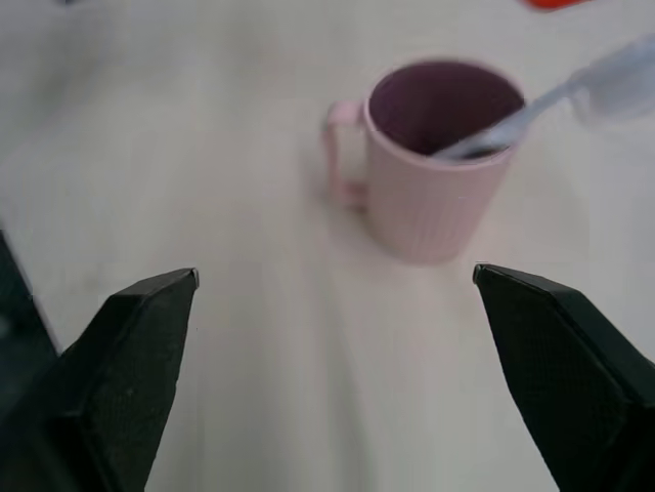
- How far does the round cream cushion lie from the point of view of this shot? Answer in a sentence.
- I can't tell, because I don't see any round cream cushion.
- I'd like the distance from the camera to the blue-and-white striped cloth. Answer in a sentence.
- I don't see the blue-and-white striped cloth anywhere in the frame.
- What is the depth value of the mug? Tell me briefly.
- Looks like 21.1 cm.
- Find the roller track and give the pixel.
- There isn't a roller track in this view.
